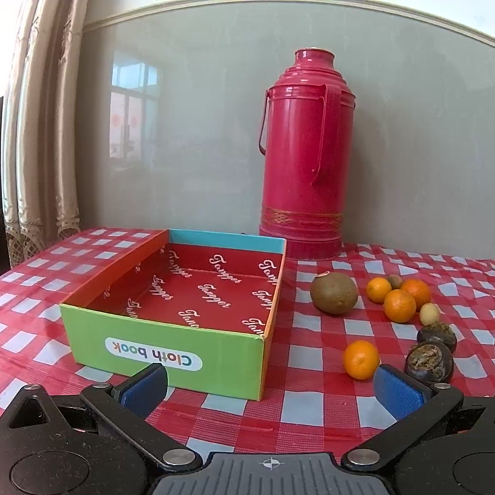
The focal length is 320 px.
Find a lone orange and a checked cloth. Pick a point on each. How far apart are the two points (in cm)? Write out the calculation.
Lone orange: at (361, 360), depth ≈ 23.6 cm
Checked cloth: at (314, 416), depth ≈ 20.8 cm
Gap across the image ≈ 5.3 cm
Depth gap = 23.6 - 20.8 = 2.8 cm
Total distance = sqrt(gap across the image^2 + depth gap^2) = sqrt(5.3^2 + 2.8^2) = 6.0 cm
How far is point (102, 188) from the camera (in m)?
0.65
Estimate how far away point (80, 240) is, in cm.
54.1
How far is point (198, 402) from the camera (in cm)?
21.2
